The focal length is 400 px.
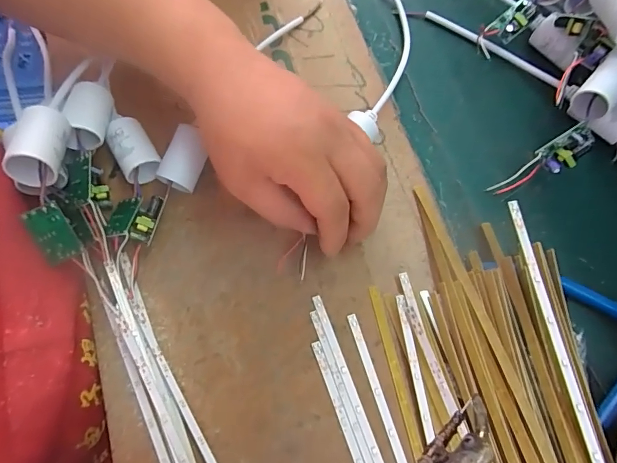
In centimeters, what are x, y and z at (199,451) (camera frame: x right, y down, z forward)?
(-6.8, 13.7, 24.7)

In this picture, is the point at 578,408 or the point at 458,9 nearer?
the point at 578,408

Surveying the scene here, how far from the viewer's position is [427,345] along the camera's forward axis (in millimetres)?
256

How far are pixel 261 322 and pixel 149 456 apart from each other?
0.350 feet

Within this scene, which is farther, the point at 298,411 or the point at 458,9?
the point at 458,9

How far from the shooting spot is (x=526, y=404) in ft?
0.76

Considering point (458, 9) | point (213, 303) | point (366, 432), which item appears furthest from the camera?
point (458, 9)

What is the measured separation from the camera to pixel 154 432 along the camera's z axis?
0.818ft

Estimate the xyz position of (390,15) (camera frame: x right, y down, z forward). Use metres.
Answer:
(0.072, -0.192, 0.351)

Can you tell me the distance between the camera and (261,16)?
1.144 feet

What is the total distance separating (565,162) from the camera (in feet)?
0.93

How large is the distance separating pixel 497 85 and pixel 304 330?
25.6 centimetres

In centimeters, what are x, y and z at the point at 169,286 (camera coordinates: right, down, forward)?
(-9.9, 3.9, 28.2)

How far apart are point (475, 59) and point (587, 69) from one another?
0.274 feet

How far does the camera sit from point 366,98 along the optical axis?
32.7 cm

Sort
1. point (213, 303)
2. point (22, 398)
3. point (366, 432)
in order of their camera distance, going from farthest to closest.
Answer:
1. point (213, 303)
2. point (366, 432)
3. point (22, 398)

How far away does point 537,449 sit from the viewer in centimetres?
22.3

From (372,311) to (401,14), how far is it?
0.26 metres

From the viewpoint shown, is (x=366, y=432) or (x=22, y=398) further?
(x=366, y=432)

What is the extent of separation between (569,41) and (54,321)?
1.375 feet

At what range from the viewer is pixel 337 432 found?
25.2 cm

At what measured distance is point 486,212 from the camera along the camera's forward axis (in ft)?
0.98
